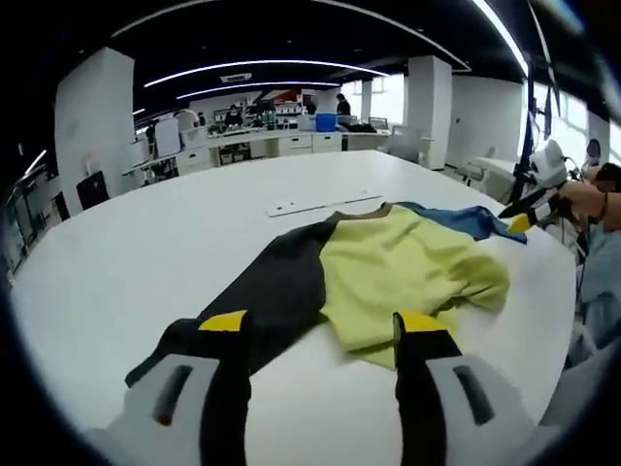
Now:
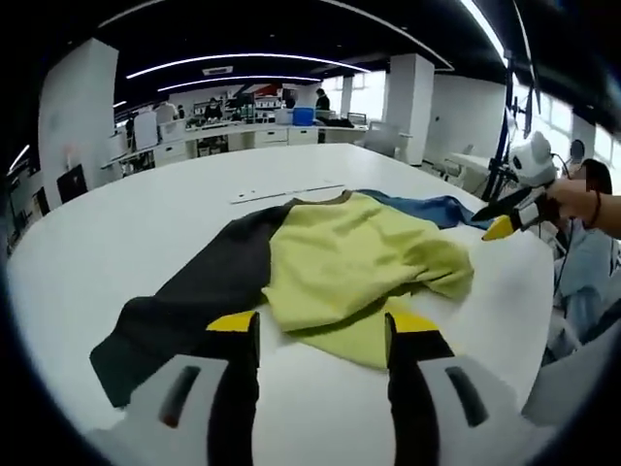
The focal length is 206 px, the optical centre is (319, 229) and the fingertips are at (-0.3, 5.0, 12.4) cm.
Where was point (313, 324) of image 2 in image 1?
[375, 342]
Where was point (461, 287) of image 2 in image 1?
[497, 299]
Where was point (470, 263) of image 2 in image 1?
[508, 276]
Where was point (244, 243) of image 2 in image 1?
[292, 260]
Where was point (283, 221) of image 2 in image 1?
[330, 237]
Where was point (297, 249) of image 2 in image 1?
[347, 266]
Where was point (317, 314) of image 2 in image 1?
[377, 331]
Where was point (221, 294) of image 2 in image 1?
[277, 314]
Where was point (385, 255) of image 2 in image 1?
[432, 271]
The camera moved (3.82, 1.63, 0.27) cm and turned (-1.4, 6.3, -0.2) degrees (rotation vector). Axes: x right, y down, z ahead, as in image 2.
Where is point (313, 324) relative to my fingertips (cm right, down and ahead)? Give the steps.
Match in image 1: (375, 342)
Lens distortion: too large to triangulate
Depth by eye ≈ 17.2 cm
Right of the camera ≈ -0.5 cm
Down from the camera ≈ 8.6 cm
Offset = (right, down, depth) - fingertips = (-0.5, 8.6, 17.2) - (-0.3, 5.0, 12.4) = (-0.2, 3.6, 4.8) cm
Would closing now pinch that exact spot? no
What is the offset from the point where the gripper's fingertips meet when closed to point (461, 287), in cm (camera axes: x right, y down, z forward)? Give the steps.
Match in image 1: (497, 299)
Lens distortion: too large to triangulate
Depth by eye ≈ 20.5 cm
Right of the camera ≈ 17.8 cm
Down from the camera ≈ 7.4 cm
Offset = (right, down, depth) - fingertips = (17.8, 7.4, 20.5) - (-0.3, 5.0, 12.4) = (18.1, 2.4, 8.1) cm
Would closing now pinch that exact spot? no
